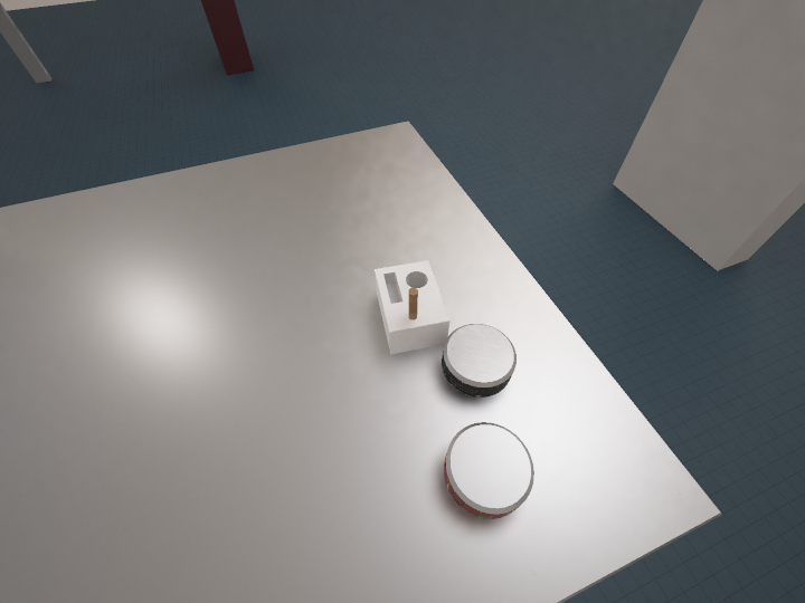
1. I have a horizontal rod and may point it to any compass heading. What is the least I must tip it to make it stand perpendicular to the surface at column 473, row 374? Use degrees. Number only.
88
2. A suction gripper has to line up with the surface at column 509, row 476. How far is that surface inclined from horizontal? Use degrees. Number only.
0
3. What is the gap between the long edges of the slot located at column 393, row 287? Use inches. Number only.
0.6
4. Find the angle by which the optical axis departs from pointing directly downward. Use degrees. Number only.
38
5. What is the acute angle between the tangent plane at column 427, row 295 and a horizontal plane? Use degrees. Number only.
0
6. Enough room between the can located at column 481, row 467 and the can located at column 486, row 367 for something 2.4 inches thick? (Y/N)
N
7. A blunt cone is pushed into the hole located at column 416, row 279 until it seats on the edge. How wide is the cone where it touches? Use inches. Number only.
1.1
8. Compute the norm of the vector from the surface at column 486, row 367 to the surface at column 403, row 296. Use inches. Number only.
5.2
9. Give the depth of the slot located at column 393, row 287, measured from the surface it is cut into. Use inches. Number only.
0.8
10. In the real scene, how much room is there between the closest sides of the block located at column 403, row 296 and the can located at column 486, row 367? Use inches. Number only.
0.2
